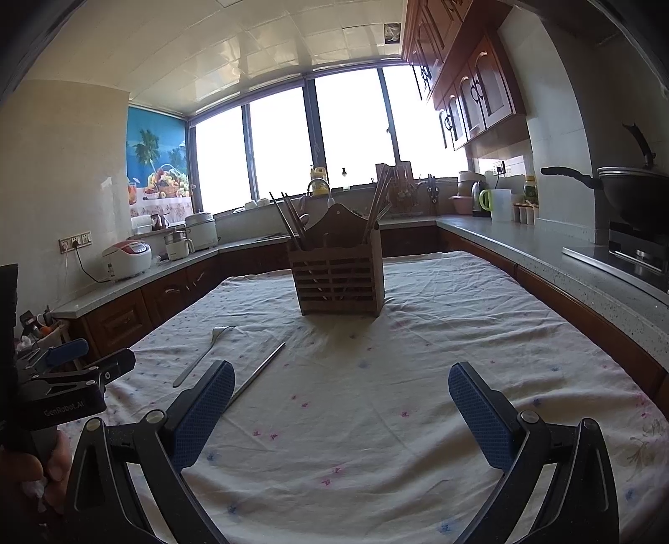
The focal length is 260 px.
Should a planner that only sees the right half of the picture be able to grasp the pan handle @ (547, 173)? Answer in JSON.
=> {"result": "yes"}
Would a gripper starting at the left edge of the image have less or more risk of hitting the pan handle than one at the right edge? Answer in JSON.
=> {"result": "less"}
